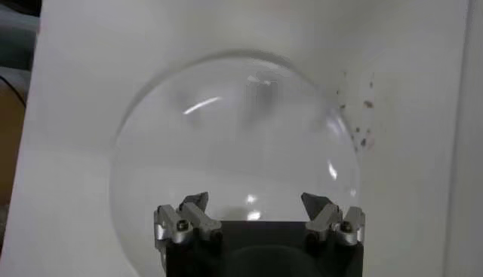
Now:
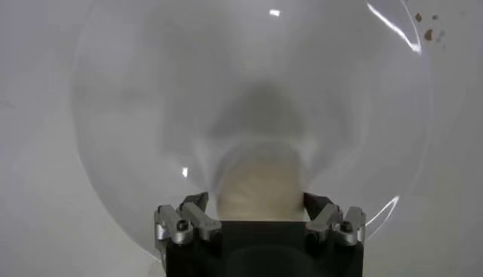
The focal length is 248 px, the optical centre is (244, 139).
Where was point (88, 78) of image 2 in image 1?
[122, 152]
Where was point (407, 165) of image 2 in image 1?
hidden
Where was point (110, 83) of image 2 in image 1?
[137, 156]
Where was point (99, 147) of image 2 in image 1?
[121, 201]
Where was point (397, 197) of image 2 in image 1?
hidden
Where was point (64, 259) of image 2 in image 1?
out of view
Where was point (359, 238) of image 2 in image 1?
on the gripper
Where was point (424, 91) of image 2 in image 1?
[357, 181]
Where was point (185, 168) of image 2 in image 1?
hidden
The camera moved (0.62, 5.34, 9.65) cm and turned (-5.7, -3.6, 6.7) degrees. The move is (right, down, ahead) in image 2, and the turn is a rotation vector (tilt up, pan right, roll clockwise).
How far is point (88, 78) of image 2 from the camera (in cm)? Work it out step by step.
In image 1: (122, 152)
Lens distortion: small
With the camera's turn undone = (122, 152) rotated by (5.7, 3.6, -6.7) degrees = (142, 140)
Shift in y = 140 - 78 = 62 px
Pixels from centre = 140 - 139 = 1 px
Depth = (focal length · move down - pixels from centre · move ahead) / shift = (248 · 5.34 - 1 · 9.65) / 62 = (1324.32 - 9.65) / 62 = 1314.67 / 62 = 21.2 cm
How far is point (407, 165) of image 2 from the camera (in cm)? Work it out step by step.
In image 1: hidden, so can't triangulate
Depth ≈ 25.2 cm
